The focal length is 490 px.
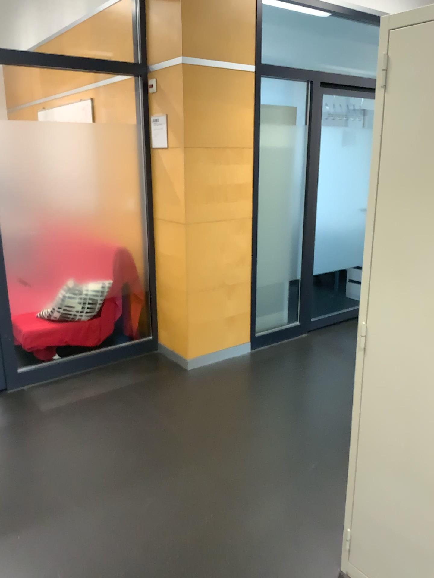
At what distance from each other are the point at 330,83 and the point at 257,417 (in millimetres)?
2636

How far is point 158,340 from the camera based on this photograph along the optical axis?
3887mm

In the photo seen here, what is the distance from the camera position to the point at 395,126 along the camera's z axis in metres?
1.36

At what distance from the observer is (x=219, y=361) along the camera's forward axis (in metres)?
3.64

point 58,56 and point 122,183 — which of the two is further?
point 122,183

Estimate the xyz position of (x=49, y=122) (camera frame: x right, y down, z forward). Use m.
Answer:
(-1.08, -1.04, 3.15)

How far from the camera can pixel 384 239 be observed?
1444 millimetres

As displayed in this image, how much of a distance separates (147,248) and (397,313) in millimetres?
2539

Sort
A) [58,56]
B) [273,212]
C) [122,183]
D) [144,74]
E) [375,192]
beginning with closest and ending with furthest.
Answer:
[375,192], [58,56], [144,74], [122,183], [273,212]

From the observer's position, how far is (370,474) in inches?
64.5

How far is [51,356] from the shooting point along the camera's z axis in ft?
11.4

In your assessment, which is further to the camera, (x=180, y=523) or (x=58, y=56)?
(x=58, y=56)

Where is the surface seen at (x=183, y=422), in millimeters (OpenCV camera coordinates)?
(-193, 817, 2840)

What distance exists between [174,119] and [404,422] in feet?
8.11

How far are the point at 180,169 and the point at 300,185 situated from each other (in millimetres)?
1126

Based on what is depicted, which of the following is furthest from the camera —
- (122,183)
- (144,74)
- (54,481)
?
(122,183)

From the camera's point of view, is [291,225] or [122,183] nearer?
[122,183]

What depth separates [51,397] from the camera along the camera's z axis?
10.3ft

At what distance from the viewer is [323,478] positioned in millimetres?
2324

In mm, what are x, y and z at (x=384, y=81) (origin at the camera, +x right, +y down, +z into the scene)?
(470, -564, 1358)

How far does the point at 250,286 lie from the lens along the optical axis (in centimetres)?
377

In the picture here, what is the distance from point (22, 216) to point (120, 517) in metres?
1.94

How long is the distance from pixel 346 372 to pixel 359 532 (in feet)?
6.00
